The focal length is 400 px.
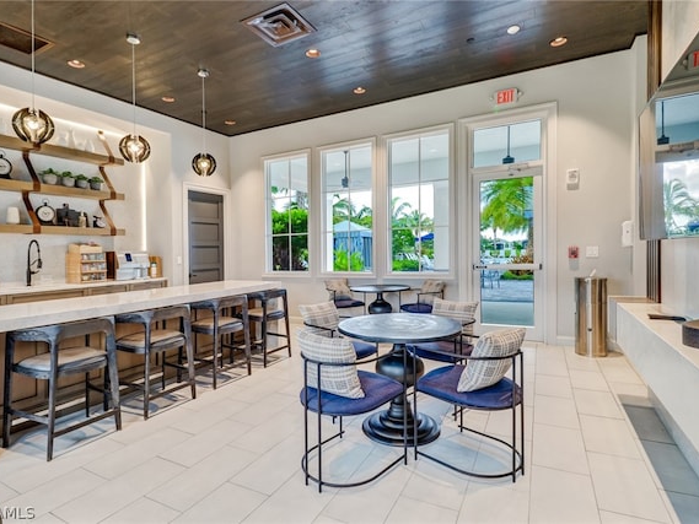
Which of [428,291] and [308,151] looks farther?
[308,151]

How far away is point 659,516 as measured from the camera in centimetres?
202

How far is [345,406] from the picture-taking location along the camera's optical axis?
2.26 metres

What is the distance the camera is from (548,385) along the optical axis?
12.6 feet

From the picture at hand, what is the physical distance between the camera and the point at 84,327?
9.25 ft

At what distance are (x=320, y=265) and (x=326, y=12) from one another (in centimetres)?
397

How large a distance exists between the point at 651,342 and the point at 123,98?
6.76 meters

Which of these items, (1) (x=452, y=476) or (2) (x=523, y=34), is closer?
(1) (x=452, y=476)

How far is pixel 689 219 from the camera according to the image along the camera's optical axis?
2.44 m

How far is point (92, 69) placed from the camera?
15.9ft

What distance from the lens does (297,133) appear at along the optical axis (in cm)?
712

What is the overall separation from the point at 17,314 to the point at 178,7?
9.75 ft

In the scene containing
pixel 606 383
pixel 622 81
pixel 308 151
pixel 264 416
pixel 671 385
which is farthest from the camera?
pixel 308 151

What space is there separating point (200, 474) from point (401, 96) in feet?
18.1

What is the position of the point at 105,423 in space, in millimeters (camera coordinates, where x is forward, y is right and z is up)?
(3052, -1890, -1252)

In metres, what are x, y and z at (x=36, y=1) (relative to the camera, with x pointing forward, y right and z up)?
(3.49, -2.78, 2.31)

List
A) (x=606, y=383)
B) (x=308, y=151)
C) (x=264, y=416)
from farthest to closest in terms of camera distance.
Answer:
1. (x=308, y=151)
2. (x=606, y=383)
3. (x=264, y=416)

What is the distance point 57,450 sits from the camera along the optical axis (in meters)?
2.65

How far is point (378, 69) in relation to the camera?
509 cm

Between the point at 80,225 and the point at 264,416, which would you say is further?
the point at 80,225

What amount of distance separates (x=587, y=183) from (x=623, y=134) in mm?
665

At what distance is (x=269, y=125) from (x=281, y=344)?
13.2 ft

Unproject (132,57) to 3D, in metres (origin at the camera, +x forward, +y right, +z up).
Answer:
(4.57, -2.51, 2.37)
